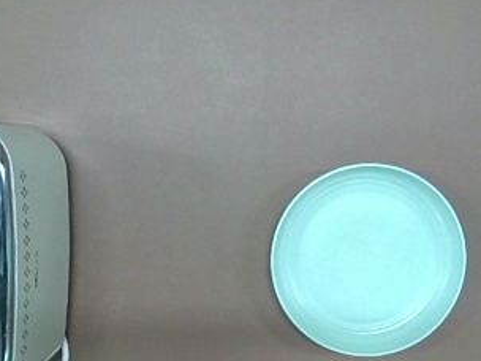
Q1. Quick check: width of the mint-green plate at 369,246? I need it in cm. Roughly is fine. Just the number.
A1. 20

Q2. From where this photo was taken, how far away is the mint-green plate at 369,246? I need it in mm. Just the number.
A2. 639

